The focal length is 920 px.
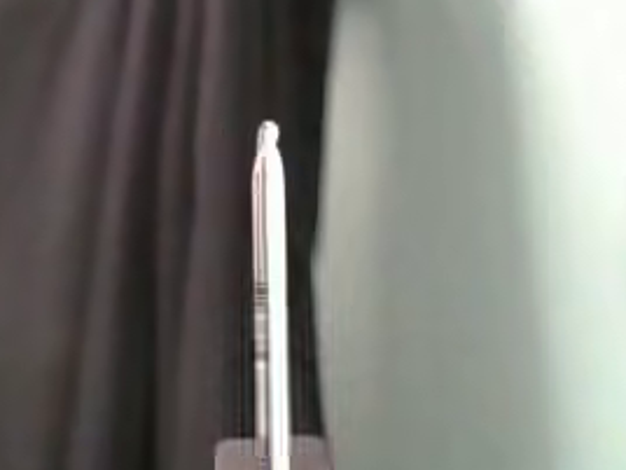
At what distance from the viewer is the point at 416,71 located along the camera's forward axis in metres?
1.295

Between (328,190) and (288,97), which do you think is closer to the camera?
(288,97)

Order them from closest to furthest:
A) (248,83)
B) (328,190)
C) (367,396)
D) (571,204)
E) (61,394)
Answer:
(571,204)
(248,83)
(61,394)
(367,396)
(328,190)

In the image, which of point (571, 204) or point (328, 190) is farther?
point (328, 190)

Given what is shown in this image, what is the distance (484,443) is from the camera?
1139mm

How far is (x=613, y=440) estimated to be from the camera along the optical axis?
946 mm

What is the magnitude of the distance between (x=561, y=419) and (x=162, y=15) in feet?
2.261

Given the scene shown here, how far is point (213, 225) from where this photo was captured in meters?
1.067

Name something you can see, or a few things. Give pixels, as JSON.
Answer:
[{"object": "rod", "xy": [265, 307]}]

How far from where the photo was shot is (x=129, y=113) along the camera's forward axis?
1.172 meters

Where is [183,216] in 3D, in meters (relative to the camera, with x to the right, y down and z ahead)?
(-0.157, -0.023, 1.108)

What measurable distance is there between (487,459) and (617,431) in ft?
0.733

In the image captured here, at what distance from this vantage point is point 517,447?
3.554 feet

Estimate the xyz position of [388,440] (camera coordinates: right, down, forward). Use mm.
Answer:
(102, 284, 1343)

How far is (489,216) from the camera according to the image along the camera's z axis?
1139 millimetres

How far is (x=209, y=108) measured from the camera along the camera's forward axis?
1088mm

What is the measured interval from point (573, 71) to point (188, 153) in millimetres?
453

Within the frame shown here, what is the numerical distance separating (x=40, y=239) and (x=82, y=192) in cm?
8.9
